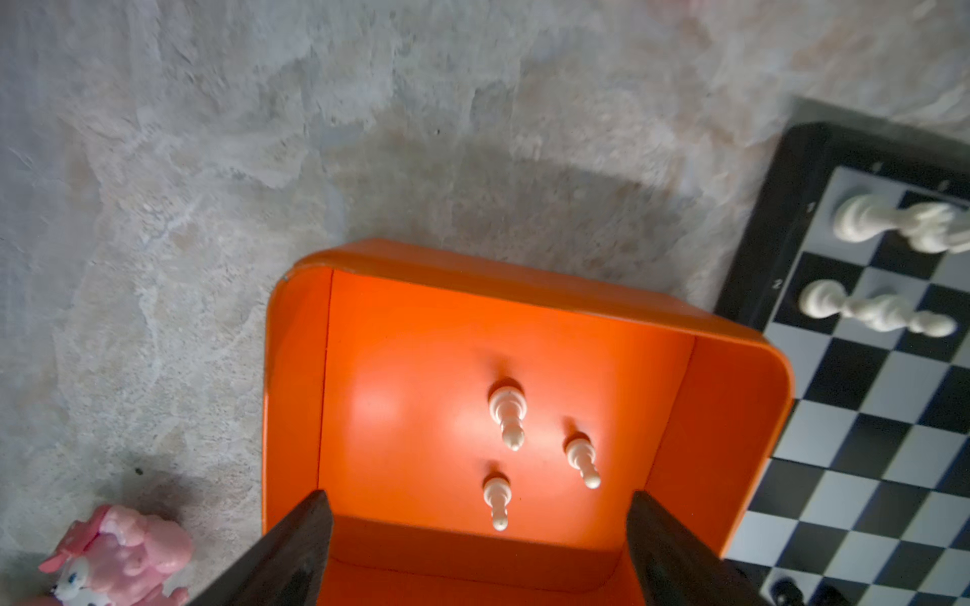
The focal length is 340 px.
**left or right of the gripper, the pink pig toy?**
left

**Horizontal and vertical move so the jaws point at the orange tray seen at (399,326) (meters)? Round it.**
0.04 to the left / 0.01 up

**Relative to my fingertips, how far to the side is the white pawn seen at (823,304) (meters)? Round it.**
0.15 to the right

